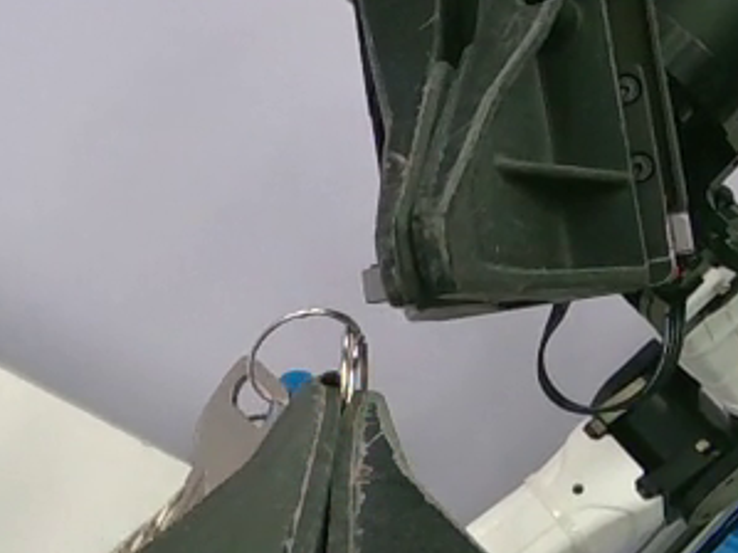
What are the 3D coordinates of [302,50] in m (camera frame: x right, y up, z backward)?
(-0.049, 0.167, -0.722)

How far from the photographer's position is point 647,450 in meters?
0.556

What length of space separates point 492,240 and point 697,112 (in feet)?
0.546

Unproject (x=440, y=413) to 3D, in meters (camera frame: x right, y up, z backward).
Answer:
(0.061, -0.117, -0.830)

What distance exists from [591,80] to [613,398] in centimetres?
38.0

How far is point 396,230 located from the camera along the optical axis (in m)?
0.160

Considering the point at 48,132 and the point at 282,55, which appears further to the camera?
the point at 48,132

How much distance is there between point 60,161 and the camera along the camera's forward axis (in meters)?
0.784

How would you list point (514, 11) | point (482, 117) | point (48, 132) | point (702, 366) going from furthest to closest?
1. point (48, 132)
2. point (702, 366)
3. point (514, 11)
4. point (482, 117)

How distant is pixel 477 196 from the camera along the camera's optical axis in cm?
17.2

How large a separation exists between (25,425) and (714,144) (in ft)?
2.021

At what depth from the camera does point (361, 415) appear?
12.8 centimetres

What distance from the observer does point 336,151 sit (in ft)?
2.463

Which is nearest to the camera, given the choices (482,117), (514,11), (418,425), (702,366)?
(482,117)

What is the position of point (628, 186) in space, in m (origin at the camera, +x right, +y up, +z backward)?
(0.057, 0.020, -0.215)

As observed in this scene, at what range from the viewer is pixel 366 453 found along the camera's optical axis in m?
0.112

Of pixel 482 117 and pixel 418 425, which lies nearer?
pixel 482 117

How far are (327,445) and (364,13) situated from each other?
0.435 feet

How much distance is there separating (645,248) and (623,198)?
12mm

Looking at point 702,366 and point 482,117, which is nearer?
point 482,117

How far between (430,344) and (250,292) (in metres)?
0.155

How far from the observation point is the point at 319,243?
78.2 centimetres

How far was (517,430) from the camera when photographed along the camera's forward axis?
0.830m
